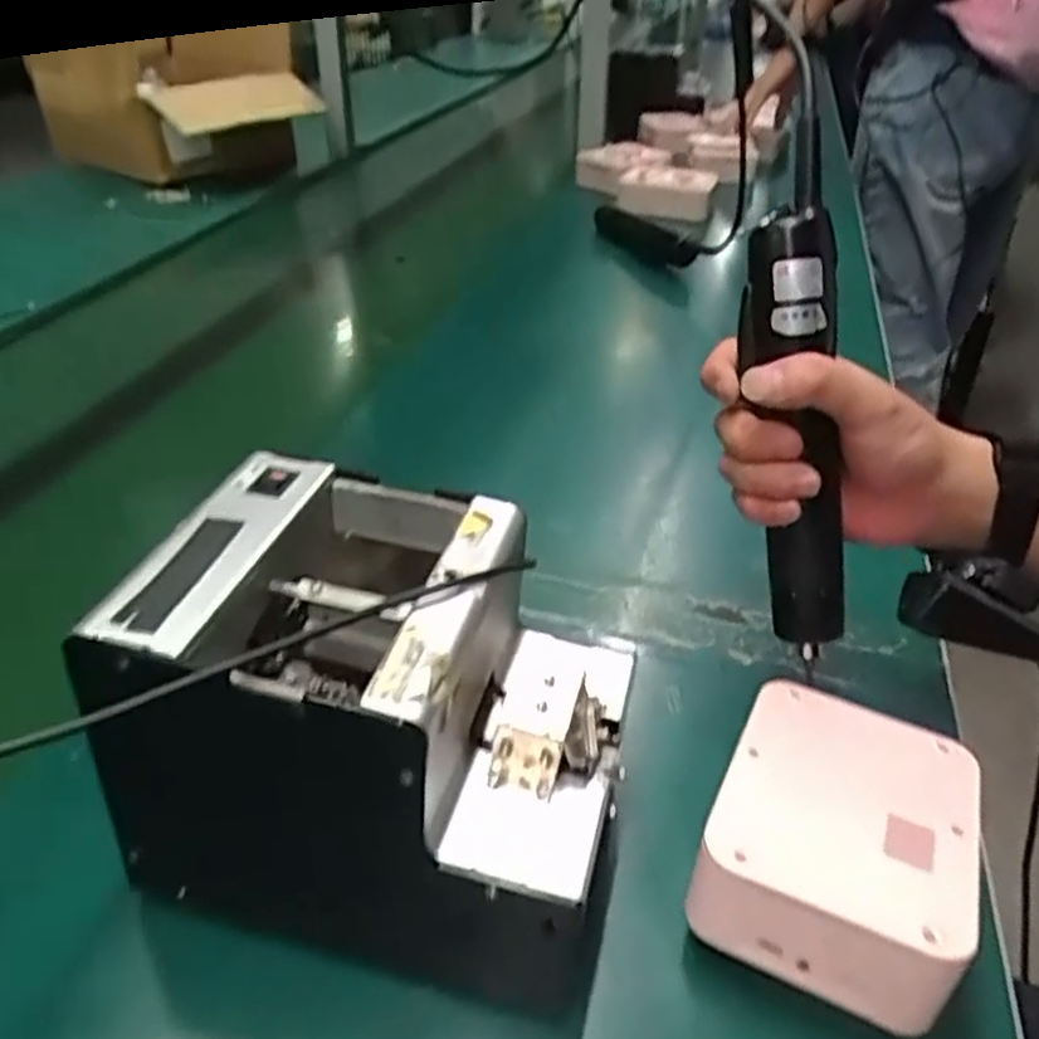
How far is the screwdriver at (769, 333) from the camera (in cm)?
41.8
